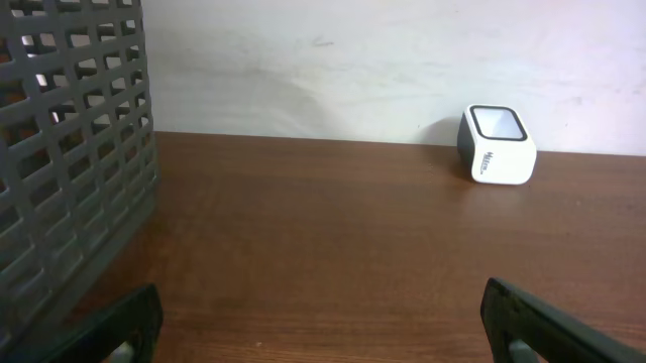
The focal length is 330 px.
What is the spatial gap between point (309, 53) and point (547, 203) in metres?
0.43

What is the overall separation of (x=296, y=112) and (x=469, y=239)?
381mm

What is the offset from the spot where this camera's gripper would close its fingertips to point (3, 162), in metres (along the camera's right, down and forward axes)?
(-0.189, -0.045, 0.097)

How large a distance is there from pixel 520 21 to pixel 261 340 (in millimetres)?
582

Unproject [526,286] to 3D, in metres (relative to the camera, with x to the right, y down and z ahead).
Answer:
(0.200, 0.104, 0.322)

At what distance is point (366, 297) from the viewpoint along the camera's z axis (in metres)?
0.30

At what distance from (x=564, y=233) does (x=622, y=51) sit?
354mm

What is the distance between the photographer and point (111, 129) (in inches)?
11.37

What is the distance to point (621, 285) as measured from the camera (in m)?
0.33

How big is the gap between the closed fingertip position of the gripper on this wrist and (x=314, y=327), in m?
0.20

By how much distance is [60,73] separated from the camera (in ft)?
0.76

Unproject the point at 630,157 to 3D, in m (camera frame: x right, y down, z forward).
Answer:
(0.564, -0.045, 0.597)

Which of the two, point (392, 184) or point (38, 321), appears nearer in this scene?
point (38, 321)

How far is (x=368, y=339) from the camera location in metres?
0.27

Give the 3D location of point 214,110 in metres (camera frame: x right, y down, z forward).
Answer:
(-0.211, -0.138, 0.629)

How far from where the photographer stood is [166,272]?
32.4 cm

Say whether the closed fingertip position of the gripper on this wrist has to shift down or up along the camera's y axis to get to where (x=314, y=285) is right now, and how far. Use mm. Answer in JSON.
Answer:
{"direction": "down", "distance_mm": 66}

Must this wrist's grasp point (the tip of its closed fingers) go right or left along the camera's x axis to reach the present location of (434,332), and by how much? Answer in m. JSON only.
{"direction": "right", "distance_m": 0.094}

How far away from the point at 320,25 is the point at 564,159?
0.49m

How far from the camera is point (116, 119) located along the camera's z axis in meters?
0.29

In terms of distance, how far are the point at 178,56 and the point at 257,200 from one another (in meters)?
0.33

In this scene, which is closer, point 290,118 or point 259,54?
point 259,54

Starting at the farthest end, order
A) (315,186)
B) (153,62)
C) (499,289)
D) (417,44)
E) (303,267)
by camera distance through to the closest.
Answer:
(153,62) > (417,44) > (315,186) > (303,267) > (499,289)

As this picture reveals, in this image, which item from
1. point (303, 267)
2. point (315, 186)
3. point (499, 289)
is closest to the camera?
point (499, 289)

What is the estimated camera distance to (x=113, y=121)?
290 mm

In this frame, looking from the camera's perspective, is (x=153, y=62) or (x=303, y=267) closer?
(x=303, y=267)

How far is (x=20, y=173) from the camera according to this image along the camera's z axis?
21.8 cm
